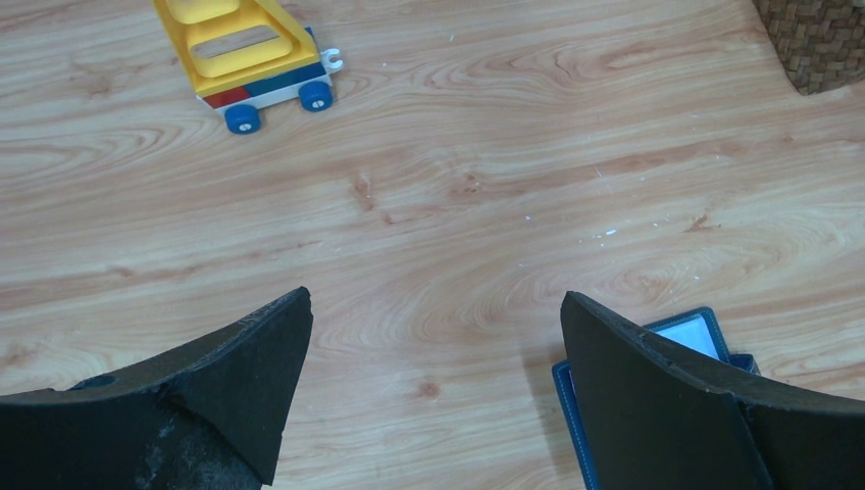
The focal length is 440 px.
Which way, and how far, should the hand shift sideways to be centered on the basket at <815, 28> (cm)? right: 29.7
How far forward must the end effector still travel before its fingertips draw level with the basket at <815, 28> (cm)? 27.4
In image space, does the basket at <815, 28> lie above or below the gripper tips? above
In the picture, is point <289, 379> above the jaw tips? no
